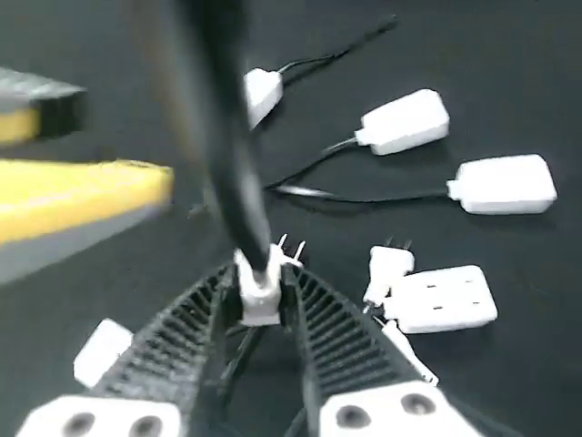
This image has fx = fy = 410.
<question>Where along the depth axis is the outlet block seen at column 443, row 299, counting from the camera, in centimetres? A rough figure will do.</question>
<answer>22 centimetres</answer>
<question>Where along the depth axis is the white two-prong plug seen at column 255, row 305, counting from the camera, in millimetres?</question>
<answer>124 millimetres</answer>
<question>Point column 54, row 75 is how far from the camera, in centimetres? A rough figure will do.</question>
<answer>36 centimetres</answer>
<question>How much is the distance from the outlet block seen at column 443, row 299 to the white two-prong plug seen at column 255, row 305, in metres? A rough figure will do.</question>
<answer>0.13 metres</answer>
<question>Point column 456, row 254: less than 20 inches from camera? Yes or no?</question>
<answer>yes</answer>
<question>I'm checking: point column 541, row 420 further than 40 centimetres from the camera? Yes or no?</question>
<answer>no</answer>
